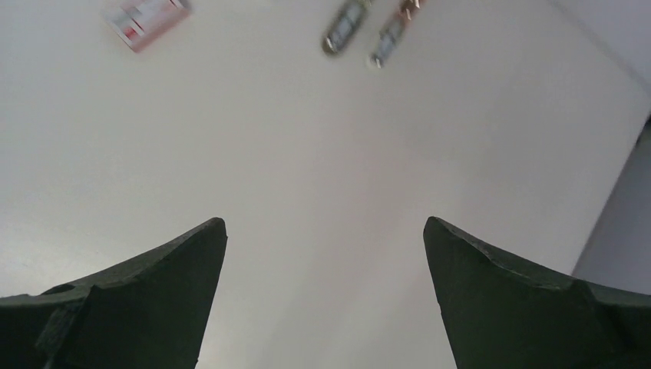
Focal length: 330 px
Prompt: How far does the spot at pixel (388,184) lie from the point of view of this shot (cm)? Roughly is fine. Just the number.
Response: 39

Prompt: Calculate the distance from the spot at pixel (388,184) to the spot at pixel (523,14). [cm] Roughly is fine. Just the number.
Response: 30

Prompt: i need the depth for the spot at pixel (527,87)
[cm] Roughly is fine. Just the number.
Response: 44

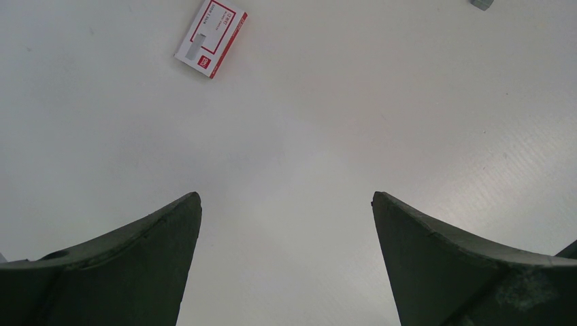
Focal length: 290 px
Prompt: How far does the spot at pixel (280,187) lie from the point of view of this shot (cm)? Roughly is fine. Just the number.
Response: 28

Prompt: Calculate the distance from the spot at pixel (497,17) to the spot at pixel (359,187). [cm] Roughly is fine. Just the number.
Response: 19

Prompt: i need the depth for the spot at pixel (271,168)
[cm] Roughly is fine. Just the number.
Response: 28

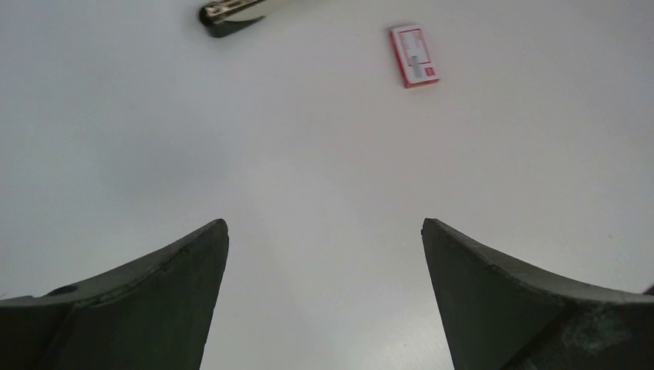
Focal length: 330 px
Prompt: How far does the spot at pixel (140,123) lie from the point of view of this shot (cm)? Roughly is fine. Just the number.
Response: 34

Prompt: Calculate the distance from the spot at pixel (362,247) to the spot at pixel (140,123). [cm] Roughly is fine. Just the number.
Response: 26

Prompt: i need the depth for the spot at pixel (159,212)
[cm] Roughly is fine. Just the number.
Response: 33

